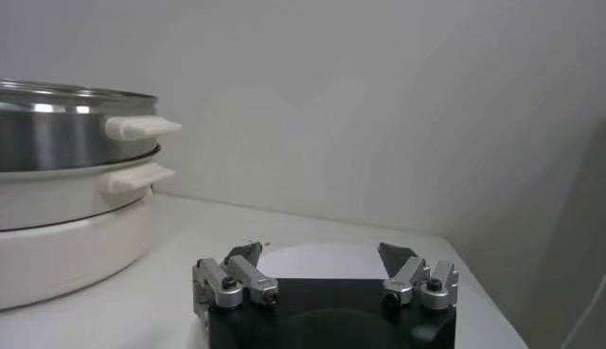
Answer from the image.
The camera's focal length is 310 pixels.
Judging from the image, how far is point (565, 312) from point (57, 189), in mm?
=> 818 mm
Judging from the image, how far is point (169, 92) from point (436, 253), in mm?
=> 605 mm
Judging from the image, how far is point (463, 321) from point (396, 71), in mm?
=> 409 mm
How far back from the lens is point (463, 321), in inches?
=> 14.1 in
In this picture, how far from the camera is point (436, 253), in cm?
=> 53.7 cm
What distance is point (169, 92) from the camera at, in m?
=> 0.653 m
